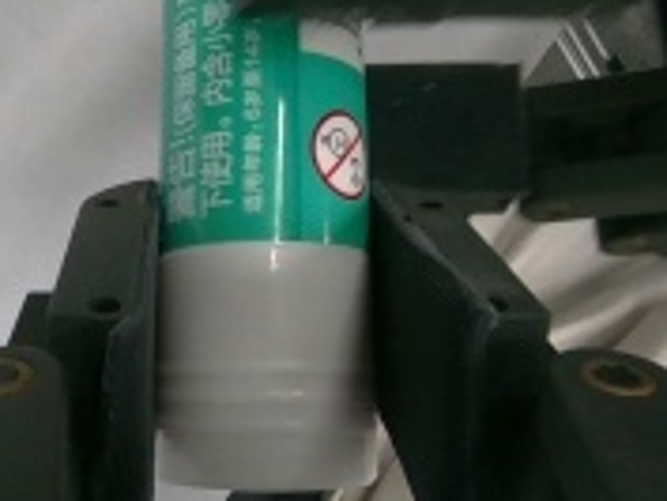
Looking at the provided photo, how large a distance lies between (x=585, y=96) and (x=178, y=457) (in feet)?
0.28

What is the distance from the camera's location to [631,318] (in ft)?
0.91

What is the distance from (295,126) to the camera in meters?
0.09

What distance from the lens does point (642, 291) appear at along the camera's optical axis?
284 mm

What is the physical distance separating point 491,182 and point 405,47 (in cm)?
10.8

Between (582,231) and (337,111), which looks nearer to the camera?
(337,111)

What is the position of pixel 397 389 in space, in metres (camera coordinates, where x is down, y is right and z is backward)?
(0.015, 0.007, -0.092)

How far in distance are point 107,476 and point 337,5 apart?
0.05 meters

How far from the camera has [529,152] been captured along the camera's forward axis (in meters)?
0.13

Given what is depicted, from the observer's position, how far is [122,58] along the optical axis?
0.576ft

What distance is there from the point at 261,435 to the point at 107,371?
0.076 feet

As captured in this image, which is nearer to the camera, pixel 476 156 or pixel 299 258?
pixel 299 258

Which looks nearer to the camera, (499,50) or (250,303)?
(250,303)

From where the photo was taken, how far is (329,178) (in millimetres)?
90

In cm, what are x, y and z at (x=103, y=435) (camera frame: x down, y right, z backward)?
(1.7, -2.1, -7.3)

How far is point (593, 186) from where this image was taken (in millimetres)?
131

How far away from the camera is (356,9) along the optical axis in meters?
0.08

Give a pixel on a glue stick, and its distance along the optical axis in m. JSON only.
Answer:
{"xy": [265, 77], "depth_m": 0.088}
